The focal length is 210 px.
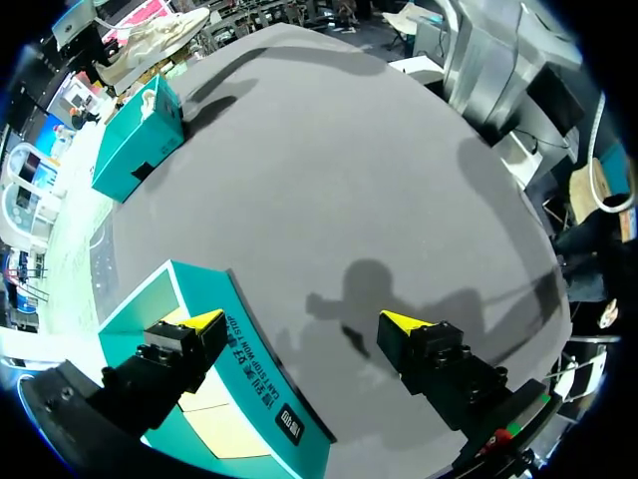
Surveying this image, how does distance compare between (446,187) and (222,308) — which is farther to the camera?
(446,187)

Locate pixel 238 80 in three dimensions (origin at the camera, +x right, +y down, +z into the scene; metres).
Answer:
(-0.230, -0.498, 0.496)

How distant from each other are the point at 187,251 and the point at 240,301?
0.16 m

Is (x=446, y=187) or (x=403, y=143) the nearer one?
(x=446, y=187)

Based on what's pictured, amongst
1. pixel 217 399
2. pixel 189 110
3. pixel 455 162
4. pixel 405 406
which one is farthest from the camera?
pixel 189 110

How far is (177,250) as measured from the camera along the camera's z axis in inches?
14.80

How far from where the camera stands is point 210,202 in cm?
38.9

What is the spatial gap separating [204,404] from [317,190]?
1.565ft

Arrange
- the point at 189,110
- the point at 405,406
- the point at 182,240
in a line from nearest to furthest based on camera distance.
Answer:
the point at 405,406, the point at 182,240, the point at 189,110

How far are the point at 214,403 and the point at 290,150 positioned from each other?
1.715 feet

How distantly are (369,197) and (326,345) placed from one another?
24.8cm

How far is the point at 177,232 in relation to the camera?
0.39m

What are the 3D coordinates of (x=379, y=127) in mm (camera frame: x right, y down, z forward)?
(136, -226, 370)

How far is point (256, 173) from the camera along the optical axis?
0.39 m

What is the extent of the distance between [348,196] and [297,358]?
0.911ft

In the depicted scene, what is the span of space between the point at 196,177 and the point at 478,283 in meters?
0.60

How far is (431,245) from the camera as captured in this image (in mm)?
303

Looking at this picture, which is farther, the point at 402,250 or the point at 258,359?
the point at 402,250

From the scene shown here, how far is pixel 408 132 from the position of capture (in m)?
0.36

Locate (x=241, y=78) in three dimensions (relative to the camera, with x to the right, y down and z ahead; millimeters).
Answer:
(-222, -506, 497)

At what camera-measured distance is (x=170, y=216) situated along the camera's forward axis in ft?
1.32

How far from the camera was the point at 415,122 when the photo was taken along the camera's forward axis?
361 millimetres

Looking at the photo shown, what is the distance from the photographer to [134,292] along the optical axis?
0.21 m
